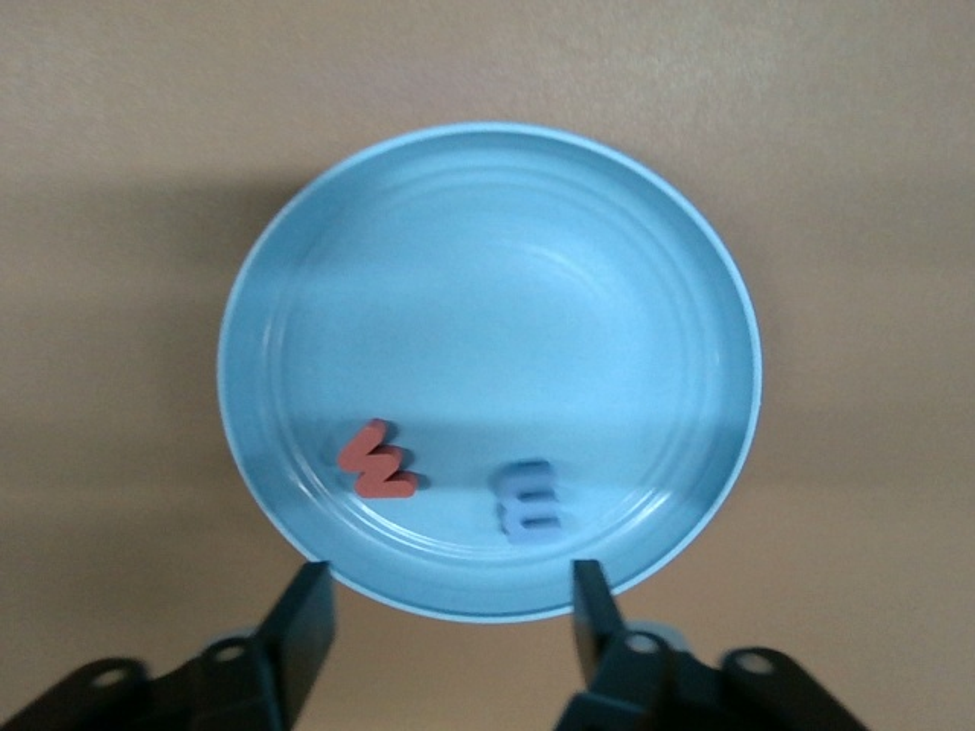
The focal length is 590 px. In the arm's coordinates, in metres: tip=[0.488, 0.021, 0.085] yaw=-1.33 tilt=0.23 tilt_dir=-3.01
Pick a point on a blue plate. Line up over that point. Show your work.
Blue plate: at (492, 288)
Going straight down, the gripper lands at: (466, 444)
Offset right in the image ≈ 0.012 m
Offset up in the image ≈ 0.065 m
Image right, in the arm's axes = (cos(yaw), sin(yaw)) = (cos(-1.33), sin(-1.33)) = (0.238, -0.971)
Image up, in the arm's axes = (-sin(yaw), cos(yaw)) = (0.971, 0.238)
Move = offset right × image right + offset up × image up = 0.012 × (0.238, -0.971) + 0.065 × (0.971, 0.238) = (0.066, 0.004) m
New position = tip + move = (0.488, 0.021) + (0.066, 0.004) = (0.554, 0.025) m
Distance to move = √(0.066² + 0.004²) = 0.066 m
Lined up to begin with (within 0.02 m)? 0.066 ≥ 0.02, so no
